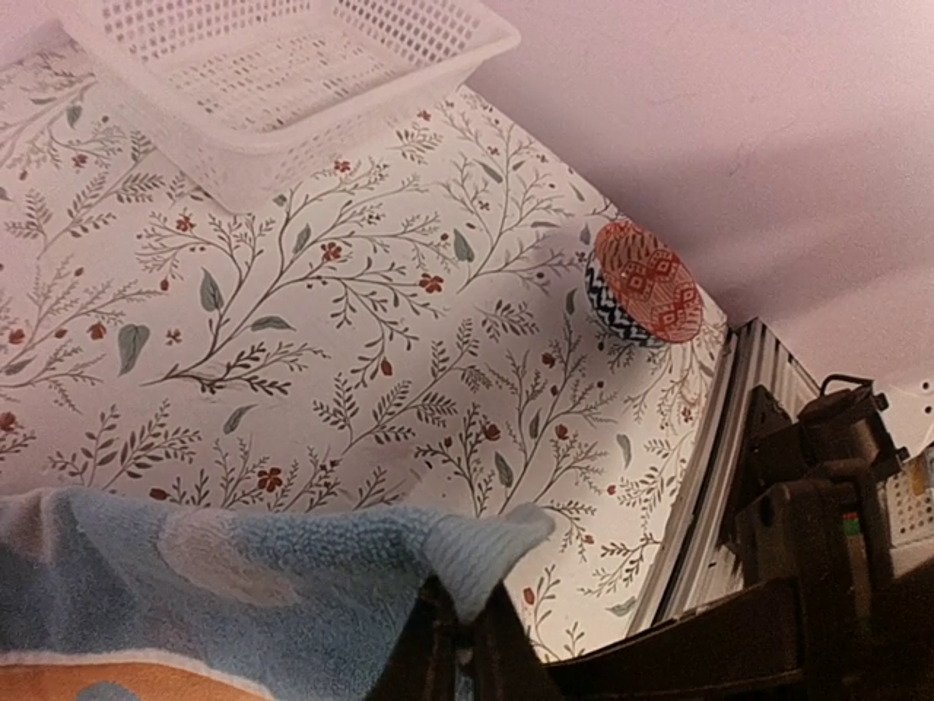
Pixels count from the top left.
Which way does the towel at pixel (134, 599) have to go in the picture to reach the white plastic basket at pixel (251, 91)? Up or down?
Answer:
up
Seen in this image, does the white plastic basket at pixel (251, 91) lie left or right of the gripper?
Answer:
left
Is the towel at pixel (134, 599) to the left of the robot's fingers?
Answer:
Yes
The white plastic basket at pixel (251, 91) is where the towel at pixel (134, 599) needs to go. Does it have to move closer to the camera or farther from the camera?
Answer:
farther
